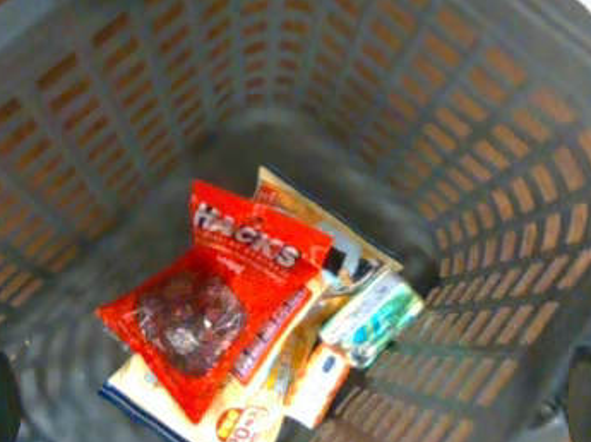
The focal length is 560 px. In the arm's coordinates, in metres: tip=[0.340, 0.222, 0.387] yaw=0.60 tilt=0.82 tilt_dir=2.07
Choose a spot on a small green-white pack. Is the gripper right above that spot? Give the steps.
Small green-white pack: pixel (365, 316)
Spot straight below the gripper: (242, 386)
Offset right in the picture: about 0.088 m
Offset up in the picture: about 0.051 m
Picture right, in the arm's axes = (cos(yaw), sin(yaw)) = (cos(0.60), sin(0.60)) = (0.825, 0.565)
Picture up, in the arm's axes = (-sin(yaw), cos(yaw)) = (-0.565, 0.825)
Move = offset right * picture right + offset up * picture up = 0.088 * (0.825, 0.565) + 0.051 * (-0.565, 0.825) = (0.044, 0.092) m
Target = tip + move = (0.340, 0.222) + (0.044, 0.092) = (0.384, 0.314) m
Length of the move = sqrt(0.044^2 + 0.092^2) = 0.102 m
Lined up (within 0.02 m)? 0.102 >= 0.02, so no
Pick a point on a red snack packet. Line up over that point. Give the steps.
Red snack packet: pixel (204, 300)
Spot straight below the gripper: (242, 386)
Offset right in the picture: about -0.031 m
Offset up in the picture: about 0.060 m
Picture right, in the arm's axes = (cos(yaw), sin(yaw)) = (cos(0.60), sin(0.60)) = (0.825, 0.565)
Picture up, in the arm's axes = (-sin(yaw), cos(yaw)) = (-0.565, 0.825)
Move = offset right * picture right + offset up * picture up = -0.031 * (0.825, 0.565) + 0.060 * (-0.565, 0.825) = (-0.059, 0.032) m
Target = tip + move = (0.340, 0.222) + (-0.059, 0.032) = (0.281, 0.254) m
Length of the move = sqrt((-0.059)^2 + 0.032^2) = 0.067 m
Lined up already (within 0.02 m)? 0.067 >= 0.02, so no
